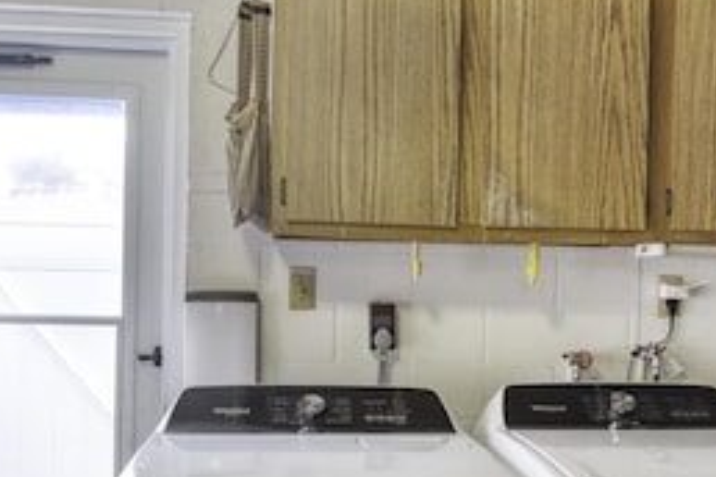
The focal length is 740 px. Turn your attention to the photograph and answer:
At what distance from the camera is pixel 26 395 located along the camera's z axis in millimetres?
2116

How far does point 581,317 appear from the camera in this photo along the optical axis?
2097 millimetres

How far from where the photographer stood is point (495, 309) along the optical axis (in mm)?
2074

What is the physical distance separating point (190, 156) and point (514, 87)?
2.88 feet

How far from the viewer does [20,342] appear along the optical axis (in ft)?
6.97

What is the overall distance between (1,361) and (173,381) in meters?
0.52

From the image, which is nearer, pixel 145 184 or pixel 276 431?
pixel 276 431

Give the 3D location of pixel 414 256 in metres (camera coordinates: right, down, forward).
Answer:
(0.15, 0.06, 1.99)

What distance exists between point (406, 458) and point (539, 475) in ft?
0.84

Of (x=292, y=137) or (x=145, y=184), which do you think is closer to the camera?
(x=292, y=137)

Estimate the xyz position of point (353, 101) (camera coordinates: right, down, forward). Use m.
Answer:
(-0.01, -0.32, 1.76)

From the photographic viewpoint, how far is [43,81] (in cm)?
217

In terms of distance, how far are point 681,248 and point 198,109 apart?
1379 millimetres

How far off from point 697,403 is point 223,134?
1.42m

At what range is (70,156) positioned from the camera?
2.17 meters

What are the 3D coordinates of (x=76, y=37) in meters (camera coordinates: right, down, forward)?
(-0.80, -0.56, 2.14)

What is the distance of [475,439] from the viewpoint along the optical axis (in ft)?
5.82

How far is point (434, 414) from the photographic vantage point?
1.75 m

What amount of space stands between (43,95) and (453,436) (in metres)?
1.51

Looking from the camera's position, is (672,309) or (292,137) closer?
(292,137)

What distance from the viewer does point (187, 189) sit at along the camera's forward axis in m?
2.03
